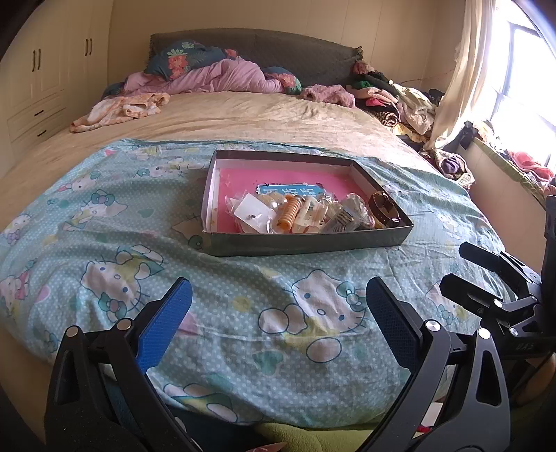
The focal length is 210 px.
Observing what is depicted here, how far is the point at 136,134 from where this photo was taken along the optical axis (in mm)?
532

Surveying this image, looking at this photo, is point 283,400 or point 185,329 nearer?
point 283,400

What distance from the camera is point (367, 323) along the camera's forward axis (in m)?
0.204

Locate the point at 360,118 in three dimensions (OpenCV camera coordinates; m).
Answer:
(0.501, -0.631, 1.124)

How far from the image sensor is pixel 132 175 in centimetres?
33.6

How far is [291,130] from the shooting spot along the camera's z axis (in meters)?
0.665

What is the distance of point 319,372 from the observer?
6.36 inches

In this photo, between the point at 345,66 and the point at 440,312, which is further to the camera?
the point at 345,66

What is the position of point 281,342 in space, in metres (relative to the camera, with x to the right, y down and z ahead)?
(0.004, 0.114, 0.179)

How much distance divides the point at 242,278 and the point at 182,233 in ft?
0.334

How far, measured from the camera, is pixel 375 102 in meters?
1.436

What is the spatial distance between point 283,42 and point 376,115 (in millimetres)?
1111

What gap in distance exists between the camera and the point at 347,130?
820 millimetres

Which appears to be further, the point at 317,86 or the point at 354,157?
the point at 317,86

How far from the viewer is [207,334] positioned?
0.175m

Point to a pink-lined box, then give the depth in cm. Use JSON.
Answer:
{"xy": [313, 243], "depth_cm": 25.2}

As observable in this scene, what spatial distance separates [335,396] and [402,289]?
0.166 m

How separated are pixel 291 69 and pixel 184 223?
6.560 ft
